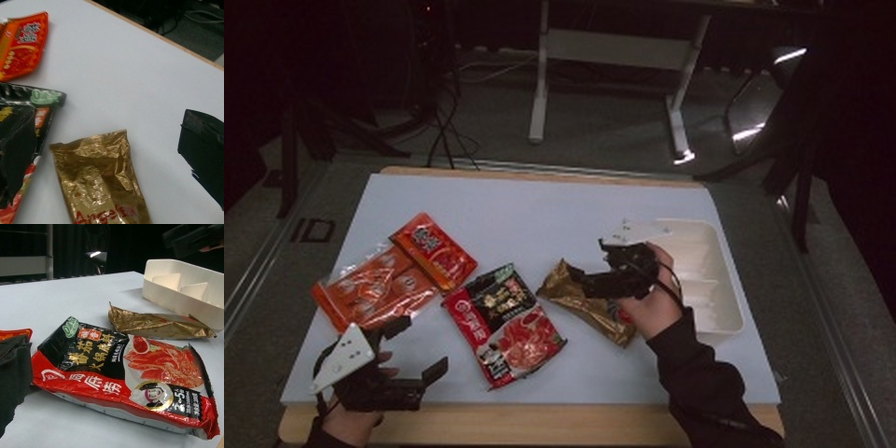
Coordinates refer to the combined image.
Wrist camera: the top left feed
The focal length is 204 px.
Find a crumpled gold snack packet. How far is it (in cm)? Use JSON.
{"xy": [100, 186], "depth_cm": 20.4}
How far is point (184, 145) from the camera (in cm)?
9.3
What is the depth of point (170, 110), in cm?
29.8
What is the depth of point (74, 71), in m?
0.341
